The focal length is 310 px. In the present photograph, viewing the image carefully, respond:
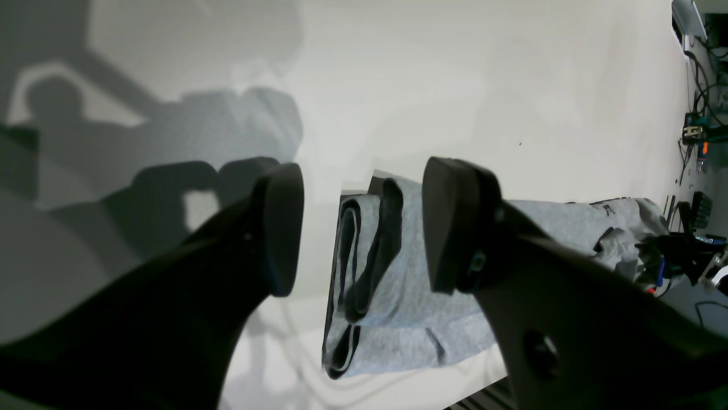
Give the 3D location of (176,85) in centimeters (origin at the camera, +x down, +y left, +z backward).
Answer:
(-6.4, 10.0, -15.9)

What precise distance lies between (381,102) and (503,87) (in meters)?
0.15

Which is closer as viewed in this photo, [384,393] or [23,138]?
[23,138]

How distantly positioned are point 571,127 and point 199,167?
0.43m

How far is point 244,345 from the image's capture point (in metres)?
0.19

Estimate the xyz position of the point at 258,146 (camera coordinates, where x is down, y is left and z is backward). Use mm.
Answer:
(-36, 66, -181)

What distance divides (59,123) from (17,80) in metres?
0.02

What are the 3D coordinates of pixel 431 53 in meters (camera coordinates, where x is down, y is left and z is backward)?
(-0.122, -0.048, -0.242)

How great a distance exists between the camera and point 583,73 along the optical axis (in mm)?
389

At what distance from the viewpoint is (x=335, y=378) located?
22.5cm

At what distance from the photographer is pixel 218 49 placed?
167 mm

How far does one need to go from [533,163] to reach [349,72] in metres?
0.26

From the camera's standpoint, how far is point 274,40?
0.593 ft

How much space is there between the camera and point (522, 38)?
11.96 inches

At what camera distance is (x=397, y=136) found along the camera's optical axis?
0.770ft

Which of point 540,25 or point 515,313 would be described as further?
point 540,25

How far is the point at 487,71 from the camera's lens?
0.934ft

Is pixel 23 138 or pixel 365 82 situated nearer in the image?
pixel 23 138

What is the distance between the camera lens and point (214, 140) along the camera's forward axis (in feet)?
0.56

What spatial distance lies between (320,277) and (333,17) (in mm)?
169

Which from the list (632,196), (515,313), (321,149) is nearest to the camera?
(515,313)

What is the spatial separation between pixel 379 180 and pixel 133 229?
0.491 ft

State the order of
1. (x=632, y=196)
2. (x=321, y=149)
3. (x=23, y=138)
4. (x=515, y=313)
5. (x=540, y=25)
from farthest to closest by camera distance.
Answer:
(x=632, y=196)
(x=540, y=25)
(x=321, y=149)
(x=23, y=138)
(x=515, y=313)
